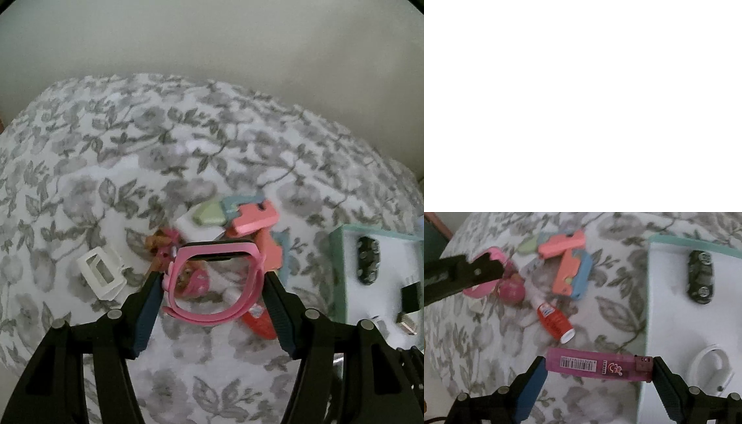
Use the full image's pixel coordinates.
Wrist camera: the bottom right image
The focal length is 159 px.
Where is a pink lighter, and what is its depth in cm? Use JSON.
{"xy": [599, 365], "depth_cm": 10.5}
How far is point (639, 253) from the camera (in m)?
0.204
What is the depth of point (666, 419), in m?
0.134
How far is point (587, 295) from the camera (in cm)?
19.9
